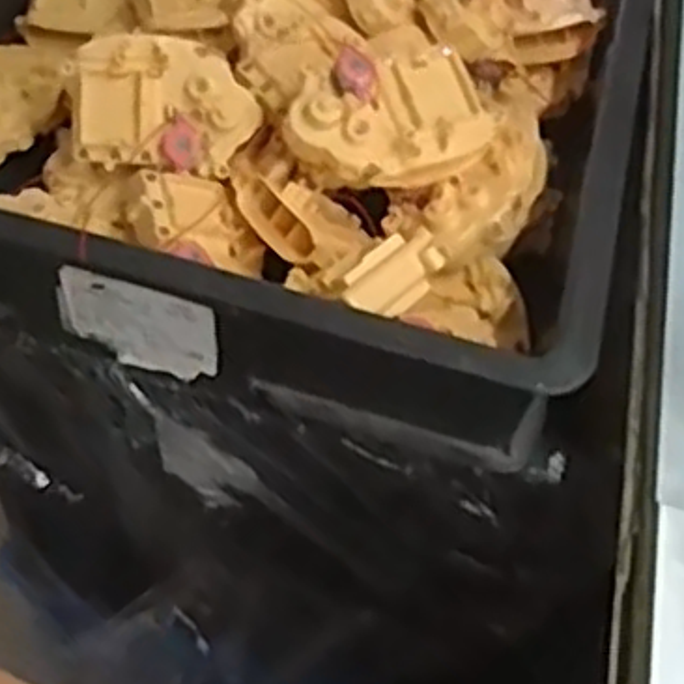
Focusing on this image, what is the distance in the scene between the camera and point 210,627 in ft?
2.610

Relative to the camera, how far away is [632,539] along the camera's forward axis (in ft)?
1.482

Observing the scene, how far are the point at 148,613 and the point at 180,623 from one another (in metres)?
0.029

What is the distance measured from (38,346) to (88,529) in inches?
12.94

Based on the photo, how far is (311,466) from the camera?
0.565 metres

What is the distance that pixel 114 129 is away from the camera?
1.810 feet

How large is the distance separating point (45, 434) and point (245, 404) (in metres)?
0.141

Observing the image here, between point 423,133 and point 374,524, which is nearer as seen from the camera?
point 423,133

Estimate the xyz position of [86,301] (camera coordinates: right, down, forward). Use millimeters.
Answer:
(-123, -19, 521)

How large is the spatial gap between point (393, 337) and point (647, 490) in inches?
4.62

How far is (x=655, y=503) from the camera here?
17.70 inches

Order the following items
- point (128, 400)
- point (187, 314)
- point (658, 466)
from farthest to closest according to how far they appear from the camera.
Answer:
point (128, 400), point (187, 314), point (658, 466)

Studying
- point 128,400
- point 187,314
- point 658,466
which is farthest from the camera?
point 128,400

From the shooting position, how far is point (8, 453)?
2.095ft

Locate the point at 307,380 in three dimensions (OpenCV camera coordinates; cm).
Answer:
(-1.7, 1.8, 51.9)

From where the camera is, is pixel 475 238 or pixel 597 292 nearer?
pixel 597 292

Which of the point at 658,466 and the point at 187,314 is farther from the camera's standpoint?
the point at 187,314

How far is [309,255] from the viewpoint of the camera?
0.539 meters

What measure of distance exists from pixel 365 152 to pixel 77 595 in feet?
1.592

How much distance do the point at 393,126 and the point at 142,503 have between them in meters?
0.286

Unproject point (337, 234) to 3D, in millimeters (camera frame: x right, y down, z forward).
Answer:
(-2, -54, 545)

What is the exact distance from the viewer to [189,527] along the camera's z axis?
68.0 centimetres

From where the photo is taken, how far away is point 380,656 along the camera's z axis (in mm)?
755
